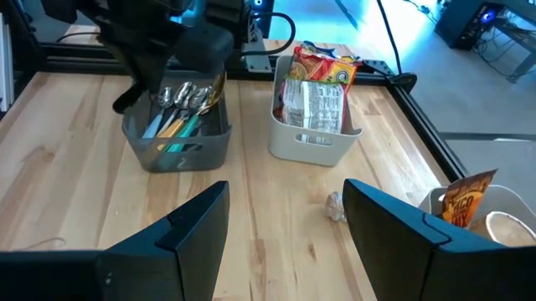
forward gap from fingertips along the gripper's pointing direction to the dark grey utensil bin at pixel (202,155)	10 inches
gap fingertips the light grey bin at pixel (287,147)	12 inches
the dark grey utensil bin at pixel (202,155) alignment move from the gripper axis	Left by 4 inches; down by 3 inches
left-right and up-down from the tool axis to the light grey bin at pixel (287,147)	Right by 1 inch; down by 4 inches
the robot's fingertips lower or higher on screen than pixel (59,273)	Higher
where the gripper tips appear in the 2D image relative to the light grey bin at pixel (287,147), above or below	Below
